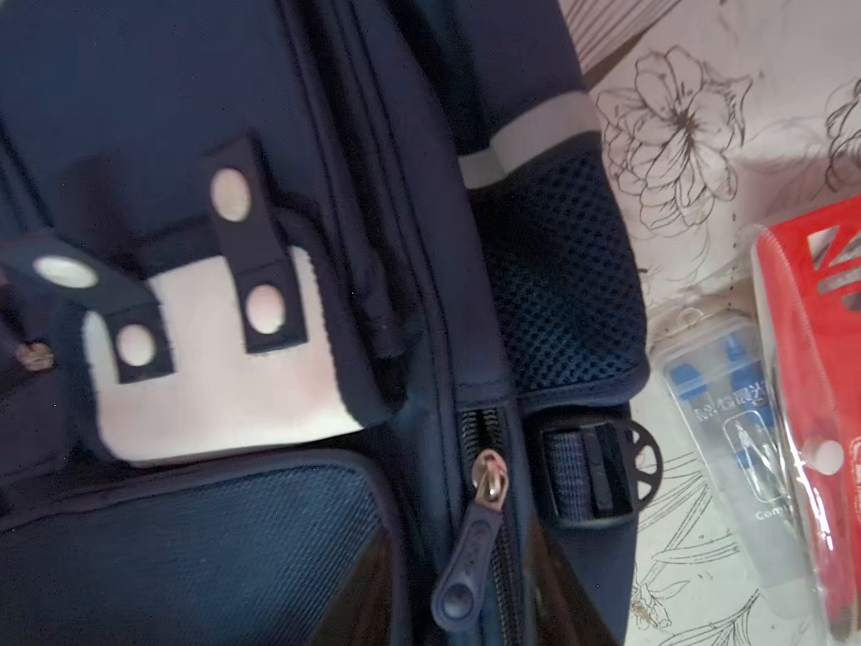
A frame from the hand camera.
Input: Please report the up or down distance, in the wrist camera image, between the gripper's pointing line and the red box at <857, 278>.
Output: up: 1.2 inches
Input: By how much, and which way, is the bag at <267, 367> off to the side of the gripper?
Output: left: 2.4 inches
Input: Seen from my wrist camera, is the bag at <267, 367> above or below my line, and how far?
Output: up: 0.5 inches
